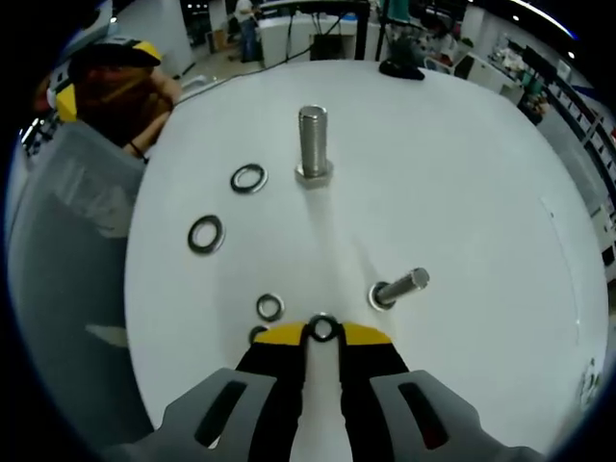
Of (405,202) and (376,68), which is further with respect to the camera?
(376,68)

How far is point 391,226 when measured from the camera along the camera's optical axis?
15.3cm

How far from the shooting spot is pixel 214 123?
0.225 m

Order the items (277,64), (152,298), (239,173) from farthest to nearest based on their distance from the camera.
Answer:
(277,64)
(239,173)
(152,298)

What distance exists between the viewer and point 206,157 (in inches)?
7.64

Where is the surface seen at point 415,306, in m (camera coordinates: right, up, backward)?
(0.071, -0.050, -0.126)

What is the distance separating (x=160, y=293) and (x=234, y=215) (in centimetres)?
9.5

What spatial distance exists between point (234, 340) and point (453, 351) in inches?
6.30

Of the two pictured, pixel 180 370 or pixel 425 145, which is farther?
pixel 425 145

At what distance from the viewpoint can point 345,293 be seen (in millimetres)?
132

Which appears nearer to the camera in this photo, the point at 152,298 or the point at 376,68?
the point at 152,298

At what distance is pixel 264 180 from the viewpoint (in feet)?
0.572

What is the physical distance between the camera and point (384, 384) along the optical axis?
2.14 inches

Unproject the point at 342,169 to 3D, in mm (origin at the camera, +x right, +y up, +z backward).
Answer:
(25, 60, -179)

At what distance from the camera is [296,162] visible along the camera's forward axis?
0.604 ft

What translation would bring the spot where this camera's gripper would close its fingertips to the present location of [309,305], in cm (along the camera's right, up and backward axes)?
(-0.8, 1.5, -0.4)

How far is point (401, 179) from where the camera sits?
0.174 meters

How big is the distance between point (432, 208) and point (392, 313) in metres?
0.100

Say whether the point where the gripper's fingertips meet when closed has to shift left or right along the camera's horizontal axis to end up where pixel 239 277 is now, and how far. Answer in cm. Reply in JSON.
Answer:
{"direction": "left", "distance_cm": 5.8}

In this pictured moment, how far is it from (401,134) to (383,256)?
15.8 cm

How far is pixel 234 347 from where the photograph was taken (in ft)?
0.380

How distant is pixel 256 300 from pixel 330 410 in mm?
92

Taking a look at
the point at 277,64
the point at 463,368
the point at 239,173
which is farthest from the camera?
the point at 277,64

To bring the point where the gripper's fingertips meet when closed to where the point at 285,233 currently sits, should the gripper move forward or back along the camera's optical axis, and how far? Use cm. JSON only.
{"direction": "forward", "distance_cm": 2.7}

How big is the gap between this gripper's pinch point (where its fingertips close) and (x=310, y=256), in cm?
5.1

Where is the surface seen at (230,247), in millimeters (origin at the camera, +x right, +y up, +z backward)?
(-65, -10, -148)
